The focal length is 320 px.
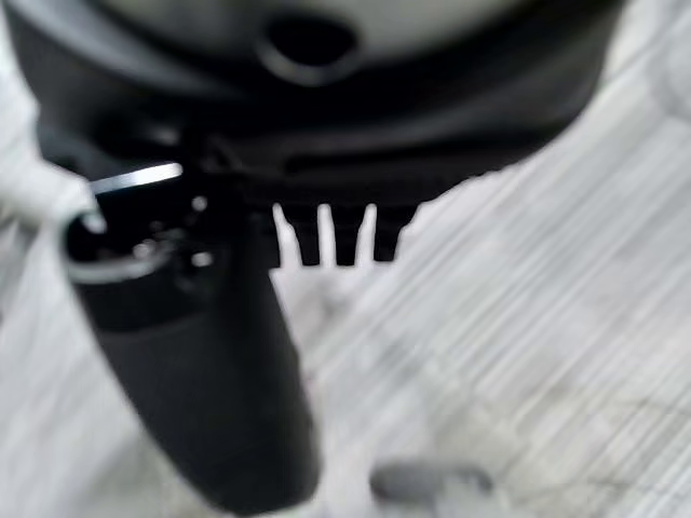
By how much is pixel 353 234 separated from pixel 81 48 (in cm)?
12.2

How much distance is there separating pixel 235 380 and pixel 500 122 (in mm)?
63

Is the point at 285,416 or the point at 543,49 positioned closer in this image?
the point at 543,49

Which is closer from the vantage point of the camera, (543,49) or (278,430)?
(543,49)

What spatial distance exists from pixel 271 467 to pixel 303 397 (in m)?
0.016

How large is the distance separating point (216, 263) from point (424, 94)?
1.61 inches

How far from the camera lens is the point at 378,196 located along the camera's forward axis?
0.074 m

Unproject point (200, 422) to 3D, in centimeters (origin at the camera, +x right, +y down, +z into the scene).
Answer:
(-2.7, 2.9, 6.1)

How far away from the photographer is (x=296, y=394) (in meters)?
0.074

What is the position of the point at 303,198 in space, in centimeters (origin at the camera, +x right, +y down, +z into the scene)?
(-0.9, -1.6, 7.1)

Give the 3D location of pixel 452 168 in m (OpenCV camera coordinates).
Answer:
(0.020, -0.018, 0.059)

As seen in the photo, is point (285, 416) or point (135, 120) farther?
point (285, 416)

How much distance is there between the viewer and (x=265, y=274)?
0.065 m

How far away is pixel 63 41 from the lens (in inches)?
1.54

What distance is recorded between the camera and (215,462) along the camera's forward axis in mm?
68

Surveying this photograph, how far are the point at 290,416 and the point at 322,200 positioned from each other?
0.159 ft

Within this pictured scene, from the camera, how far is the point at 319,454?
0.086 meters

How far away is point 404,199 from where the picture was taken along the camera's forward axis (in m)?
0.078

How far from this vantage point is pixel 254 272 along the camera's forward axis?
0.060m

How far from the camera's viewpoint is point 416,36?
0.042m
